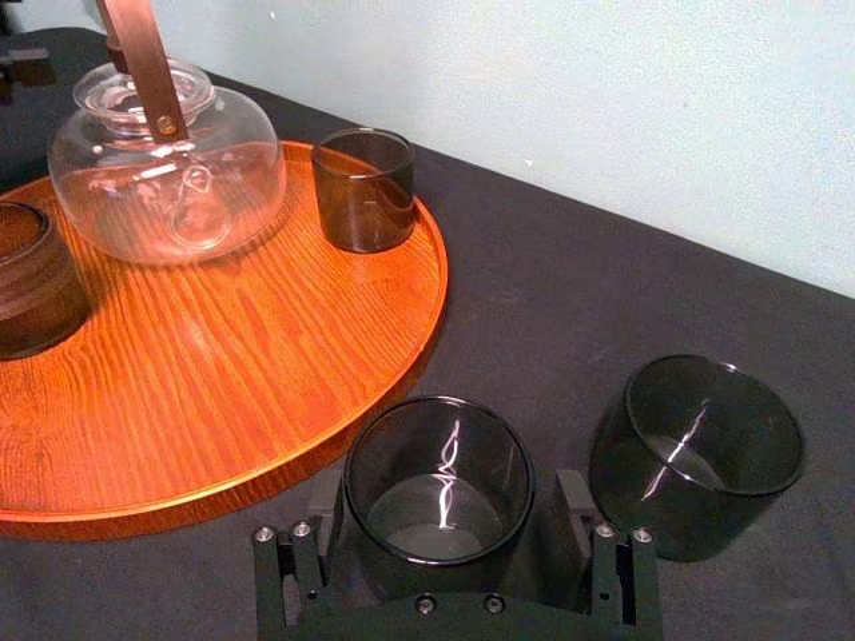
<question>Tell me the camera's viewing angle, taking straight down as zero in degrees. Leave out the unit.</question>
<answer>46</answer>
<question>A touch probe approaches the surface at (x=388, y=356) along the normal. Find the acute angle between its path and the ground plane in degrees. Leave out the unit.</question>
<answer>89</answer>
